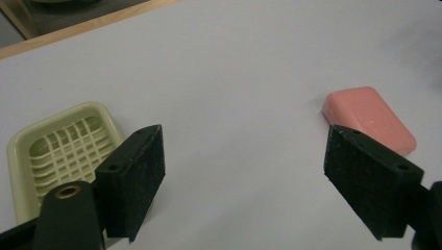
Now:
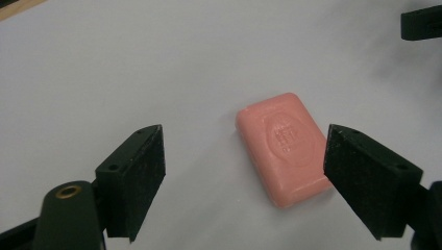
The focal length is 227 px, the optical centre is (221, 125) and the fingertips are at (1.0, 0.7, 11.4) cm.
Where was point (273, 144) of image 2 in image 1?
[359, 117]
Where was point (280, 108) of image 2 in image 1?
[362, 96]
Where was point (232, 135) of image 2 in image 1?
[318, 114]
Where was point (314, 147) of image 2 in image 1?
[391, 122]
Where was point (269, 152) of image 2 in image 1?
[356, 122]
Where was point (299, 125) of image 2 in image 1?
[378, 108]
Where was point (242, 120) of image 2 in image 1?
[333, 99]
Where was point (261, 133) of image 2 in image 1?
[349, 109]
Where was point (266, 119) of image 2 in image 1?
[352, 101]
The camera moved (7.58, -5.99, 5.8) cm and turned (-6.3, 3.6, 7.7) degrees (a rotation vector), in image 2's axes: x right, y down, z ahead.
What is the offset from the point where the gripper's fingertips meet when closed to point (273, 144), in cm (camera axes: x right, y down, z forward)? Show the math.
Same point in image 1: (359, 117)
Lens distortion: small
Without the rotation = (359, 117) rotated by (6.3, -3.6, -7.7) degrees = (338, 75)
Parallax in y = 75 - 144 = -69 px
Pixels from centre = 75 - 125 = -50 px
Depth = (focal length * move down - pixels from centre * move ahead) / parallax = (227 * (-5.99) - (-50) * 5.8) / (-69) = (-1359.73 - (-290)) / (-69) = -1069.73 / (-69) = 15.5 cm
Right of the camera = (x - centre x) * depth / focal length = (273 - 221) * 15.5 / 227 = 3.6 cm
Down from the camera = (y - centre y) * depth / focal length = (144 - 125) * 15.5 / 227 = 1.3 cm
From the fingertips = (right, down, depth) - fingertips = (3.6, 1.3, 15.5) - (1.0, 0.7, 11.4) = (2.6, 0.6, 4.1) cm
Would the fingertips close on that exact spot? no
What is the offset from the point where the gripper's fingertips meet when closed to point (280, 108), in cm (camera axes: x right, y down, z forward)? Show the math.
Same point in image 1: (362, 96)
Lens distortion: small
Without the rotation = (362, 96) rotated by (6.3, -3.6, -7.7) degrees = (339, 54)
Parallax in x = 339 - 280 = 59 px
Pixels from centre = 339 - 221 = 118 px
Depth = (focal length * move right - pixels from centre * move ahead) / parallax = (227 * 7.58 - 118 * 5.8) / 59 = (1720.66 - 684.4) / 59 = 1036.26 / 59 = 17.6 cm
Right of the camera = (x - centre x) * depth / focal length = (280 - 221) * 17.6 / 227 = 4.6 cm
Down from the camera = (y - centre y) * depth / focal length = (108 - 125) * 17.6 / 227 = -1.3 cm
From the fingertips = (right, down, depth) - fingertips = (4.6, -1.3, 17.6) - (1.0, 0.7, 11.4) = (3.6, -2.0, 6.2) cm
Would the fingertips close on that exact spot? no
